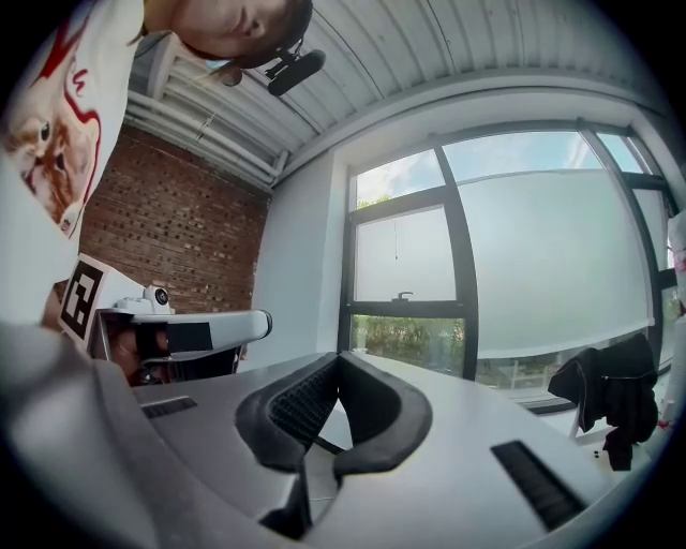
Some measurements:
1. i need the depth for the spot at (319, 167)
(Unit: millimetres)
1513 mm.
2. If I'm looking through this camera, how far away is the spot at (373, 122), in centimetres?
119.7 cm.
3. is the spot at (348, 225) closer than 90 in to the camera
Yes.
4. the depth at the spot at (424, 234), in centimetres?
111.1 cm.
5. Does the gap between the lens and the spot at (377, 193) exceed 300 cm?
No.
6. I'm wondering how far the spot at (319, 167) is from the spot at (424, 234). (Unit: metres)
1.238 m.
